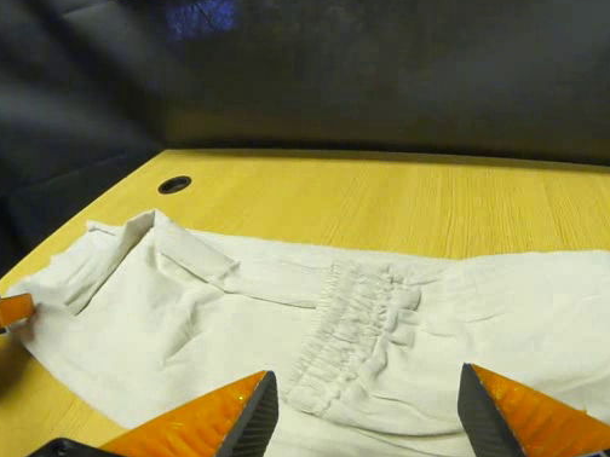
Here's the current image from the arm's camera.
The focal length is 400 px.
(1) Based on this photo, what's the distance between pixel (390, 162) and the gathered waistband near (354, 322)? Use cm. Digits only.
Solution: 40.1
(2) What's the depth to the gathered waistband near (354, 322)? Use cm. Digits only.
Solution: 26.5
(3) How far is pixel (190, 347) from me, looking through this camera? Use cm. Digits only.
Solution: 31.5
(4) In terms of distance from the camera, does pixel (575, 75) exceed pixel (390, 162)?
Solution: No
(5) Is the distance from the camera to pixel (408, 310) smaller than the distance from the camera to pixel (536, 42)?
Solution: Yes
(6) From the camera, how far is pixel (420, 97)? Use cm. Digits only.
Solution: 51.2
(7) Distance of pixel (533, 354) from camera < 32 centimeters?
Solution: Yes
